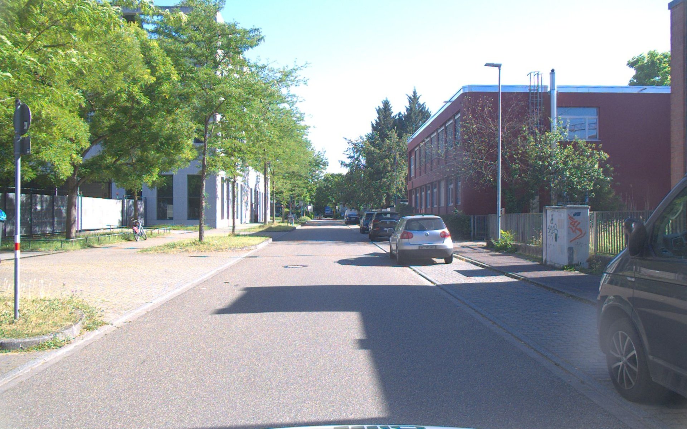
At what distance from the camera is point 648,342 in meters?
4.68

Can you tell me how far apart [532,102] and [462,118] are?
4.29 meters

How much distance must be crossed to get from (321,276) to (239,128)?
47.7 feet

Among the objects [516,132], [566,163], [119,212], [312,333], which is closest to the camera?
[312,333]

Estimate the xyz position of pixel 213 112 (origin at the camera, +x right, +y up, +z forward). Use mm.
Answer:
(-5273, 3671, 22442)

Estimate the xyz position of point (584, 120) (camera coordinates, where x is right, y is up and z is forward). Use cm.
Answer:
(1449, 530, 3548)

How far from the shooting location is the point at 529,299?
34.1 ft

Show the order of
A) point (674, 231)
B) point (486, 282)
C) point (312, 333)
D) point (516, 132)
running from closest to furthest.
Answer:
1. point (674, 231)
2. point (312, 333)
3. point (486, 282)
4. point (516, 132)

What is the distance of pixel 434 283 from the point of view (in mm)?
13178

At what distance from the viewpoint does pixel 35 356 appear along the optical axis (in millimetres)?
6528

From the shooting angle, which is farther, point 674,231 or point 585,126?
point 585,126

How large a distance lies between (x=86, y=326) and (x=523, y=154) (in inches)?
1223

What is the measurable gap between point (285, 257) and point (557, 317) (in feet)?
43.5

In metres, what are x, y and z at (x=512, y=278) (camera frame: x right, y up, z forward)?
(3.87, -1.52, 13.68)

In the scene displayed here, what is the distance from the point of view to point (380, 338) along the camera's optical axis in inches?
284

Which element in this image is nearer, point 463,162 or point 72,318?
point 72,318

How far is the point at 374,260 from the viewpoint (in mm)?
19269

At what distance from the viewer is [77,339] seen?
7.28 m

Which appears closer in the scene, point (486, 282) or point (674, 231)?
point (674, 231)

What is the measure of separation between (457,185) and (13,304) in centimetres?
3243

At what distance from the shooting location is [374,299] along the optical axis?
1049cm

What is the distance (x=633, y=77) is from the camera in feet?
144

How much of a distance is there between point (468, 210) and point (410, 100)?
45666 millimetres
